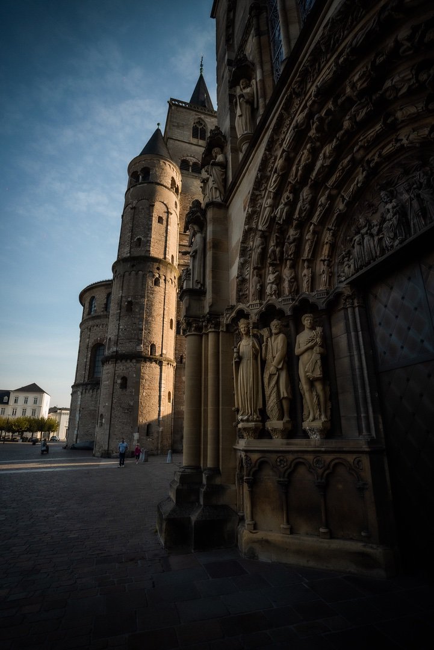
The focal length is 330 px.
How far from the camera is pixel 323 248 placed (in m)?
4.79

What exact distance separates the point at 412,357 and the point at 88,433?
30.6 m

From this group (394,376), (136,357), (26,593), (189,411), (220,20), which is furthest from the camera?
(136,357)

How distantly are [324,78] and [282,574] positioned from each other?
228 inches

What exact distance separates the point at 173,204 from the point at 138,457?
2106 cm

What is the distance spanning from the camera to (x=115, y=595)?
10.1ft

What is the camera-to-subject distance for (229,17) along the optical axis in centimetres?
874

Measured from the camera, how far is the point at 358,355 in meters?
4.18

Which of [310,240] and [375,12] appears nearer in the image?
[375,12]

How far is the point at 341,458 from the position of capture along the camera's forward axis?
12.6 ft

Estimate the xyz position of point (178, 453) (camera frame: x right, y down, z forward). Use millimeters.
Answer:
(-2866, 9582, 24781)

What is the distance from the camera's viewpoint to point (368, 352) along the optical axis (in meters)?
4.19

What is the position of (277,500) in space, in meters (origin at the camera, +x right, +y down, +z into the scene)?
(0.76, 2.21, 4.20)

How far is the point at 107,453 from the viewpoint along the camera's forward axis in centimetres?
2191

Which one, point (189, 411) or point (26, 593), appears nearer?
point (26, 593)

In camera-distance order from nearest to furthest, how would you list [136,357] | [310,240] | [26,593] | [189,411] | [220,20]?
[26,593]
[310,240]
[189,411]
[220,20]
[136,357]

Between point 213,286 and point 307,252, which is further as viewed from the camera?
point 213,286

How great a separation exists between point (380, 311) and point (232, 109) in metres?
6.04

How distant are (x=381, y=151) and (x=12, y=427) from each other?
56333mm

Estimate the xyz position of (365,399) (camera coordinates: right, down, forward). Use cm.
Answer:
(178, 89, 399)

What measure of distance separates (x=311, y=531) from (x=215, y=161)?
7000mm

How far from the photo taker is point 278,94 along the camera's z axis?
5211 millimetres

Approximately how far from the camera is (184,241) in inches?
1270
